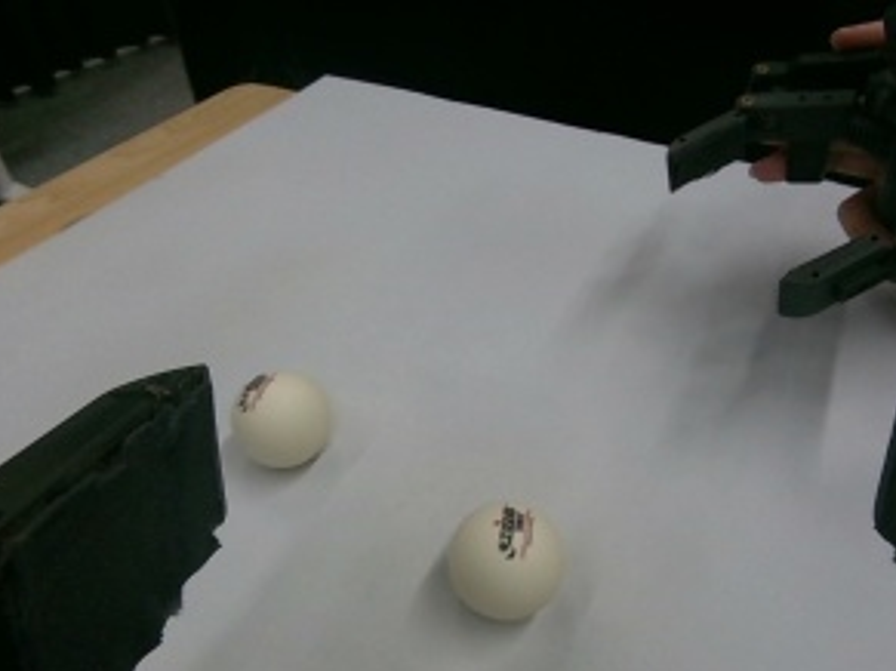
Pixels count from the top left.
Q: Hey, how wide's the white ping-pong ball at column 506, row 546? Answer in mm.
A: 38 mm
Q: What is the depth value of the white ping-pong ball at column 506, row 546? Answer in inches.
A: 8.5 in
